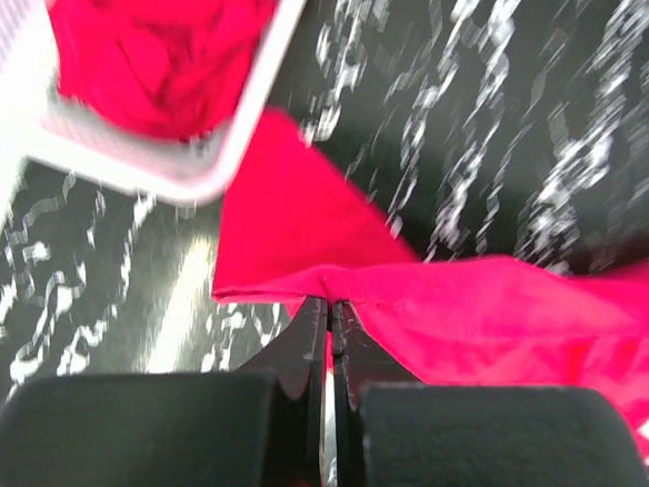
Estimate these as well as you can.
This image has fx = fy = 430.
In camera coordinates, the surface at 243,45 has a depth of 367 mm.
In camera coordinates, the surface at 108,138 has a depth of 378 mm.
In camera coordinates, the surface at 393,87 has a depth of 428 mm.
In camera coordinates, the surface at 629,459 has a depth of 29 mm.
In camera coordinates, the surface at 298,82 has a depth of 419 mm.
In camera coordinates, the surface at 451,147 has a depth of 435 mm.
